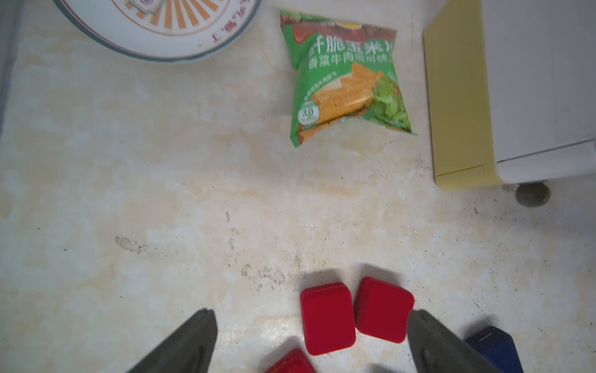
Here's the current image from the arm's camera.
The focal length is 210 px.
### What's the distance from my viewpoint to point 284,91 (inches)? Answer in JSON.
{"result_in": 9.2}

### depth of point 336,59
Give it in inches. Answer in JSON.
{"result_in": 7.6}

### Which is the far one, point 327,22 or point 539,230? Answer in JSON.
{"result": "point 539,230"}

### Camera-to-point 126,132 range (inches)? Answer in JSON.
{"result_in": 8.1}

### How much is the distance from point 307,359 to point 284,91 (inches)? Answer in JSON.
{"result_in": 10.8}

